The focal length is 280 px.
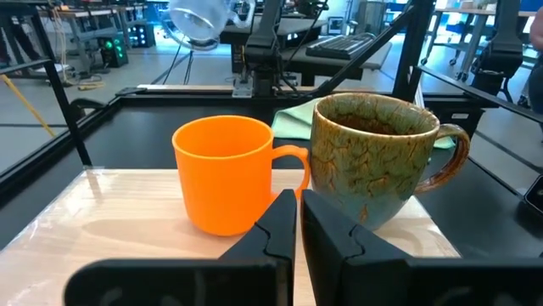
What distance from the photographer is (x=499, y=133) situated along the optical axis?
2.305 metres

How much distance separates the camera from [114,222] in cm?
24.6

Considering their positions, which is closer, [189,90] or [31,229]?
[31,229]

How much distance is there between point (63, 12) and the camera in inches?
125.45

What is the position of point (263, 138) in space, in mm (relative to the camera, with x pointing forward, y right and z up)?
(240, -9, 15)

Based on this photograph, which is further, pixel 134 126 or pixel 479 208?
pixel 134 126

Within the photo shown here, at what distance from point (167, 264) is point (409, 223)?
264 mm

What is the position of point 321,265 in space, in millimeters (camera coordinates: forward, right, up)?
(76, 13, -30)

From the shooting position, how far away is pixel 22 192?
34.1 cm

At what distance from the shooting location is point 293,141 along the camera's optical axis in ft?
1.580

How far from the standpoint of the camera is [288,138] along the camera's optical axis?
488 mm

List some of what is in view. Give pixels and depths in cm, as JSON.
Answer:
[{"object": "brown mug", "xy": [374, 157], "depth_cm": 16.5}, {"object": "orange-red mug", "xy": [224, 174], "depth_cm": 20.4}]

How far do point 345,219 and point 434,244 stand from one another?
20.0 centimetres

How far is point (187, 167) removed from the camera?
206 millimetres

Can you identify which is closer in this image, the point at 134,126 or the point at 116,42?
the point at 134,126

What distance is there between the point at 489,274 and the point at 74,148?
0.535m

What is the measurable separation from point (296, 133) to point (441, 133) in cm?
32.4

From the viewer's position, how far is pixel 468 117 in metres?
0.631
